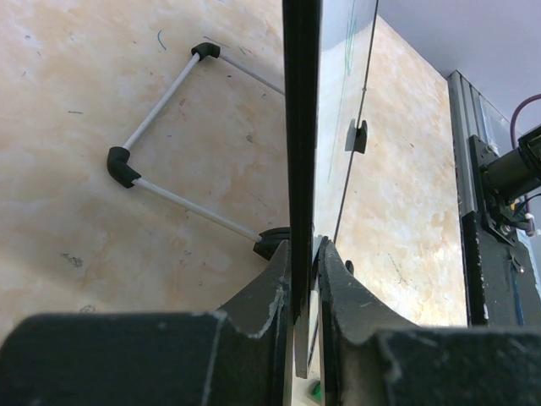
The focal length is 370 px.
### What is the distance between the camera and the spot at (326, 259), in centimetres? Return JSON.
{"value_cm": 12.5}

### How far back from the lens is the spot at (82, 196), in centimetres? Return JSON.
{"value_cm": 20.5}

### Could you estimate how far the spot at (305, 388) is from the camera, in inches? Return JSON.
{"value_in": 8.4}

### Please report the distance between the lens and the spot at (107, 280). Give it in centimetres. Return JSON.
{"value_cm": 19.1}

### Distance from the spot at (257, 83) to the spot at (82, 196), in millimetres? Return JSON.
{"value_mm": 188}

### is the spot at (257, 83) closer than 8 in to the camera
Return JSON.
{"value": false}

